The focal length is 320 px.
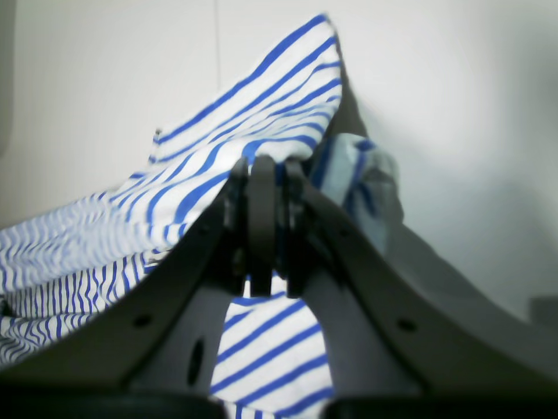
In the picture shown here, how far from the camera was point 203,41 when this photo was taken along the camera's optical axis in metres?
0.28

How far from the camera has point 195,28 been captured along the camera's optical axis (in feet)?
0.92

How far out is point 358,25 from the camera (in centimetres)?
20.2

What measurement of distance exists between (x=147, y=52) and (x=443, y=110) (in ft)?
0.92

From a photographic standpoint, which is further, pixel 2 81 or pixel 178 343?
pixel 2 81

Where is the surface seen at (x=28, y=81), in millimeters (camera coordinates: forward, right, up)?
(471, -379, 193)

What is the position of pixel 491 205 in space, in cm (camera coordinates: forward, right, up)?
(16.2, 10.7, 0.2)

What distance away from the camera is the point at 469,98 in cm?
16.9

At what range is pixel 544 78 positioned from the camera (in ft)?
0.50

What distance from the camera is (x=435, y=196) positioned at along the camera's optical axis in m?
0.18

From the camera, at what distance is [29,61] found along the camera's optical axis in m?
0.47

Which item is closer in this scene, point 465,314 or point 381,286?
point 381,286

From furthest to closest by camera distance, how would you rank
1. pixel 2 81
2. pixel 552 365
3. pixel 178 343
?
pixel 2 81 → pixel 552 365 → pixel 178 343

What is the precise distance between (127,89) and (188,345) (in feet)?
1.11

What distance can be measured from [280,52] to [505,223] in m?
0.17

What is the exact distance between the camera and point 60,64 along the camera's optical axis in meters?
0.42

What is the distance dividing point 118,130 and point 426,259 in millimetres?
322

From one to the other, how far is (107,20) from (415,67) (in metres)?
0.35

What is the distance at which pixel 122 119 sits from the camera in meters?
0.33

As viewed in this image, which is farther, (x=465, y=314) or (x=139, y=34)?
(x=139, y=34)

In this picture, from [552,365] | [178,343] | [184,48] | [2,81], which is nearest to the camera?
[178,343]

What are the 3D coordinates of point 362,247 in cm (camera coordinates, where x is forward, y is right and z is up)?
(7.9, 2.0, -0.9)

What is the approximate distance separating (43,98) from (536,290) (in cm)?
57.3
